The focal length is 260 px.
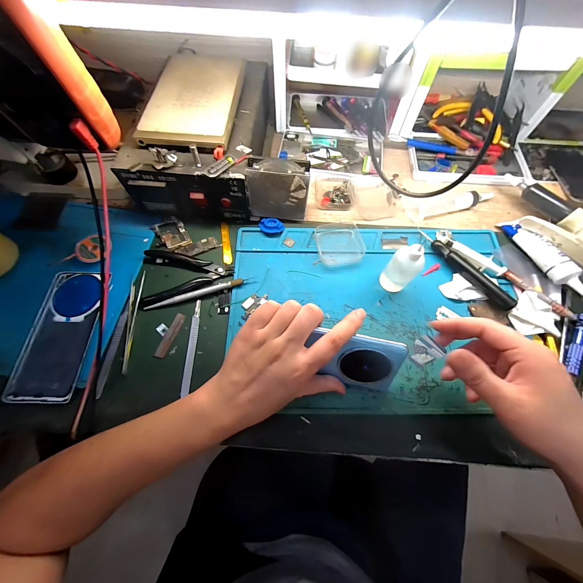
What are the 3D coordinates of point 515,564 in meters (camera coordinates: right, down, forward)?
(0.710, 0.865, 0.821)

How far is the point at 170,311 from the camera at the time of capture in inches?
13.29

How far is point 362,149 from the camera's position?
1.557 ft

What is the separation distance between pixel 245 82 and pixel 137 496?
1159 millimetres

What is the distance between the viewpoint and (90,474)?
0.734ft

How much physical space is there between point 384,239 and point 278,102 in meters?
0.291

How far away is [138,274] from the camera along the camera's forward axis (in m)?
0.354

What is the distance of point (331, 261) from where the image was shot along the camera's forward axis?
367 mm

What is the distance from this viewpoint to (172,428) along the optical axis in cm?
23.5

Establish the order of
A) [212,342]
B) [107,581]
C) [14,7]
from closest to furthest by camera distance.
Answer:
[14,7] → [212,342] → [107,581]

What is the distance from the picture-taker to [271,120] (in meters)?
0.474

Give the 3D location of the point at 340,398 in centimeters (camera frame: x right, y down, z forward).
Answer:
(5.5, 12.1, 29.4)

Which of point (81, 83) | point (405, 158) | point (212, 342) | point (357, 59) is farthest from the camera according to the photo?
point (405, 158)

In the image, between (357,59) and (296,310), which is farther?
(357,59)

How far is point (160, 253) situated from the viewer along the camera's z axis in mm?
371

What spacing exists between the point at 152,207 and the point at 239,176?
14.6 cm

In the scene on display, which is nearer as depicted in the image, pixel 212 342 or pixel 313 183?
pixel 212 342

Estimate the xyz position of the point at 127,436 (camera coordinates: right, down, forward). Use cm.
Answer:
(-14.9, 13.2, 23.5)

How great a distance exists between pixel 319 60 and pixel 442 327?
1.394ft

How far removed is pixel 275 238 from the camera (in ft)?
1.253

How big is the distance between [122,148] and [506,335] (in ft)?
1.566

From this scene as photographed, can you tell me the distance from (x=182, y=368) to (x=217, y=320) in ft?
0.223

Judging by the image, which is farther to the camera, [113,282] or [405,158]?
[405,158]
